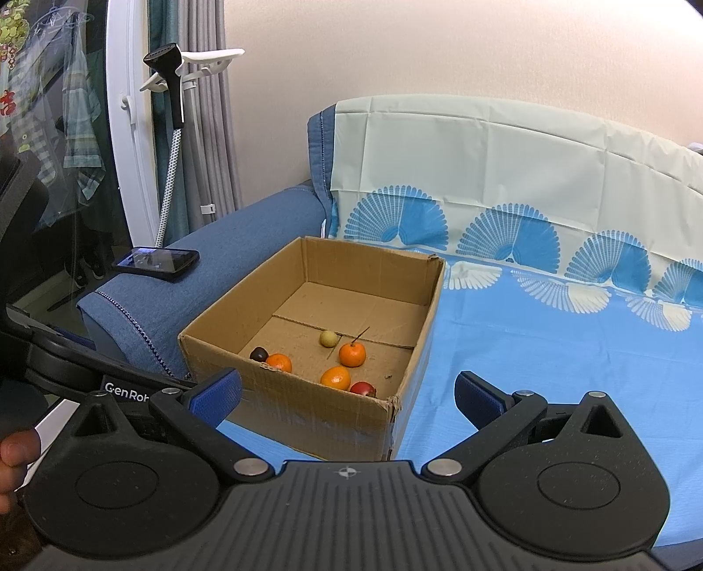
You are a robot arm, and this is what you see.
1. Next, the distance between the spot at pixel [214, 178] and the spot at pixel [230, 125]. I need it in inches. Number only.
9
2. Tell me by how much the spot at pixel [230, 125] is farther from the camera than the spot at pixel [360, 286]. I need it in inches. Number only.
17
3. Is it the case that the spot at pixel [166, 295] is closer to the camera than the spot at pixel [152, 203]?
Yep.
4. what is distance of the spot at pixel [214, 178] to the camera
I need it in inches. Number only.
41
